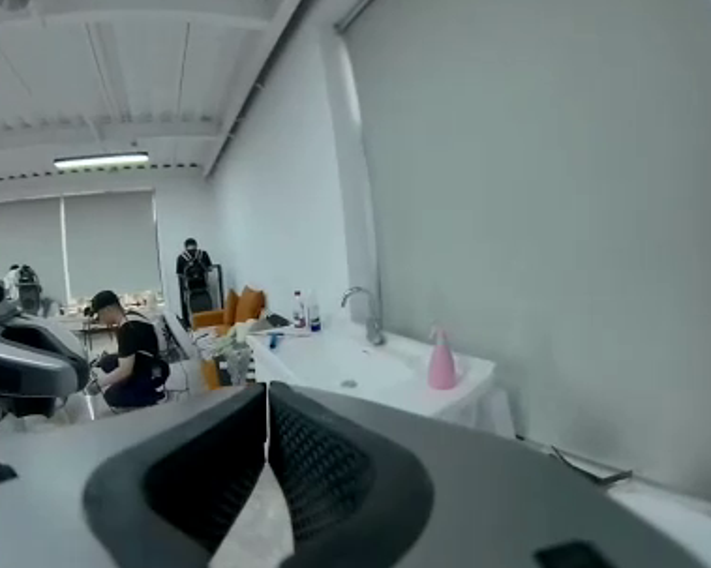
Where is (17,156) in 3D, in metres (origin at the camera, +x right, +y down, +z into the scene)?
(-4.319, -1.581, 1.771)

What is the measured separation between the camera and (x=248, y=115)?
2.408 metres

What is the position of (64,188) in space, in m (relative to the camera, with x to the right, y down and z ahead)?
(-4.482, -1.413, 2.767)

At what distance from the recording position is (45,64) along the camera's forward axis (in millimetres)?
892

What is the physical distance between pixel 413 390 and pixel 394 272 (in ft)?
2.301

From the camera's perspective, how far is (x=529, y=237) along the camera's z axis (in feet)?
3.098

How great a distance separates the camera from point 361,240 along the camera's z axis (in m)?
1.524

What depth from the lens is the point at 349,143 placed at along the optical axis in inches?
56.67

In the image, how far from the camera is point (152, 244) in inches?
150.25

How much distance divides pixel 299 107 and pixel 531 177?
142.8 cm

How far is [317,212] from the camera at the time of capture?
1.643 metres

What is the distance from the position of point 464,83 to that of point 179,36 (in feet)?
6.343

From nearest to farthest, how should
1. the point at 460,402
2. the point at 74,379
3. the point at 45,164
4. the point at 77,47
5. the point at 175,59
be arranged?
the point at 74,379 < the point at 460,402 < the point at 77,47 < the point at 175,59 < the point at 45,164

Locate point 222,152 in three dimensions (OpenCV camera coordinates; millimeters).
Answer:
(-1862, -1904, 3491)

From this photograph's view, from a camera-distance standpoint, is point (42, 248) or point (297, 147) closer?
point (297, 147)

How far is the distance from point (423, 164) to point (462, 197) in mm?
251

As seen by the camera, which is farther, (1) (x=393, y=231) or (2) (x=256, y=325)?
(2) (x=256, y=325)

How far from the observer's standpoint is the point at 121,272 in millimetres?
3561

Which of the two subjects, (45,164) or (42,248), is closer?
(45,164)

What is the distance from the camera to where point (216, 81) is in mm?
1982

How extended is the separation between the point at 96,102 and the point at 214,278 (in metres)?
3.224

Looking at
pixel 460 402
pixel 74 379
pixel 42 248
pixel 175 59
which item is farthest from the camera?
pixel 42 248

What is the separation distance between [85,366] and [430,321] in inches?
52.51
